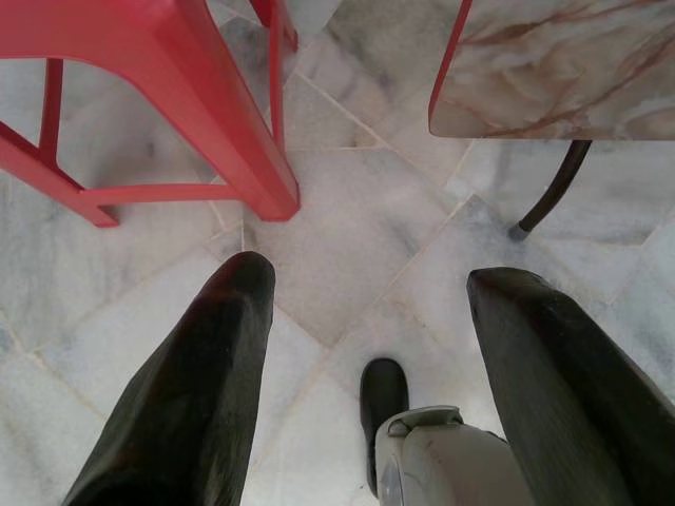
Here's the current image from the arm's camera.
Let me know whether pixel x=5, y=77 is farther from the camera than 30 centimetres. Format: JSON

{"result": true}

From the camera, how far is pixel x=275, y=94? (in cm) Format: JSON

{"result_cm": 58.0}

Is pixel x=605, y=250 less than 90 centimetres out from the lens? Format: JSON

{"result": true}

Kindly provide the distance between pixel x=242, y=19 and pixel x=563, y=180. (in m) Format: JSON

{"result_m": 0.571}

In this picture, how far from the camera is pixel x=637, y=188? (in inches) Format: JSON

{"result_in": 26.3}

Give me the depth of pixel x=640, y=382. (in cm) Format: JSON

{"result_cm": 6.0}

